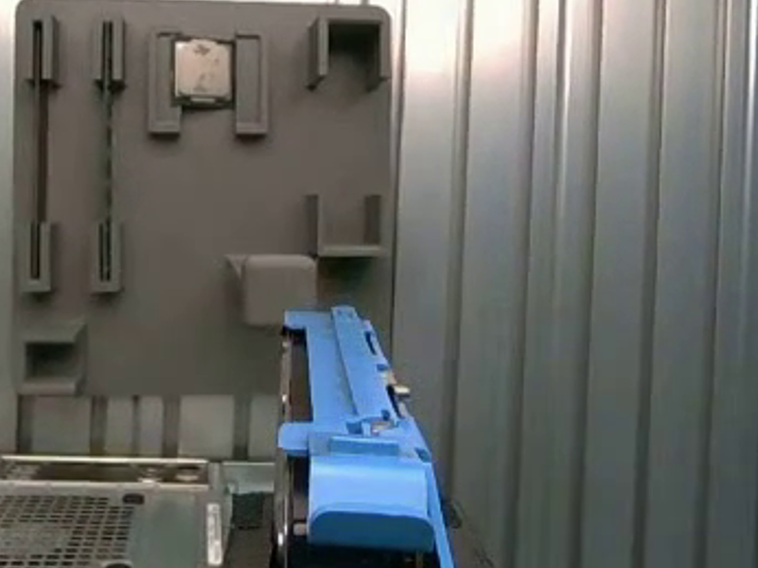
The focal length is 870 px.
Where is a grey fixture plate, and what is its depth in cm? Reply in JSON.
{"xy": [202, 185], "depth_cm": 47.7}
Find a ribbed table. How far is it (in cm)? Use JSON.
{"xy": [649, 229], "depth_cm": 51.9}
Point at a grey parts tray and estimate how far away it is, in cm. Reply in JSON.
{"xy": [189, 253], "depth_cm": 47.6}
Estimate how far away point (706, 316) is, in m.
0.522
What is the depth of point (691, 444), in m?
0.519
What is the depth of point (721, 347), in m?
0.522
